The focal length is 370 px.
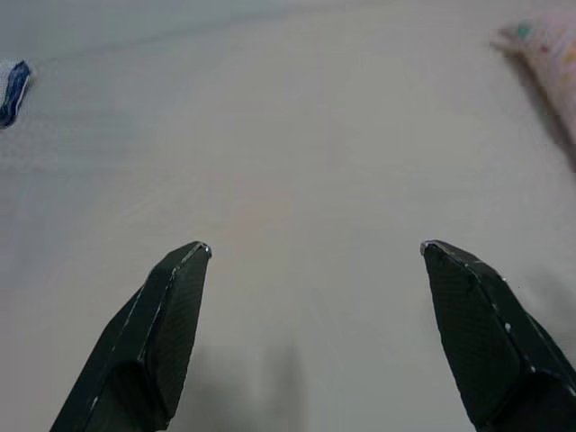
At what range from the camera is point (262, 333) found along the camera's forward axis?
0.364 meters

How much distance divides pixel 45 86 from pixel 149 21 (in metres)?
0.257

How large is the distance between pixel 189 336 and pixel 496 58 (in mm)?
710

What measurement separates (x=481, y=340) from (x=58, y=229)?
0.557 meters

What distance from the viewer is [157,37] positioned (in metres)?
0.818

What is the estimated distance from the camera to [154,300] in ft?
0.252

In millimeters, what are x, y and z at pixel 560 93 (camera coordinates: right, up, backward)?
(366, 175, -519)

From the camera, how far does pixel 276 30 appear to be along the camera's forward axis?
783 millimetres

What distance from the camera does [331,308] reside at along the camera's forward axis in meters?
0.373

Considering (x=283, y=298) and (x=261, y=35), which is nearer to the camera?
(x=283, y=298)

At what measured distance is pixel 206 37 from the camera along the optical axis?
31.17 inches

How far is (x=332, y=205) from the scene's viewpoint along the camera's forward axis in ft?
1.505

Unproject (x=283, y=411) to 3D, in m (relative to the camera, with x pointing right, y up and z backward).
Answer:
(-0.009, -0.164, -0.321)

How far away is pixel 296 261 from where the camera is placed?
16.22 inches

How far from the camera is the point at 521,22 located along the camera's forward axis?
61.4cm

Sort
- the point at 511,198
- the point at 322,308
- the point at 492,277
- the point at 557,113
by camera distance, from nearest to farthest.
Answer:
the point at 492,277, the point at 322,308, the point at 511,198, the point at 557,113

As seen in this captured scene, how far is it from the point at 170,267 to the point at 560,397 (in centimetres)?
7.7

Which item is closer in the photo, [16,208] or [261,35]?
[16,208]

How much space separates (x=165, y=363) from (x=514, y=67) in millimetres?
705

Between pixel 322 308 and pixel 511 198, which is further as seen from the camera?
pixel 511 198

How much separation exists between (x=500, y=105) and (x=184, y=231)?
48.1 centimetres

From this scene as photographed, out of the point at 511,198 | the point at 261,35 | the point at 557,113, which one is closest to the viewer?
the point at 511,198

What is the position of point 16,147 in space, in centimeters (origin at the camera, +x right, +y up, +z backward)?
(-48.4, 12.7, -65.3)
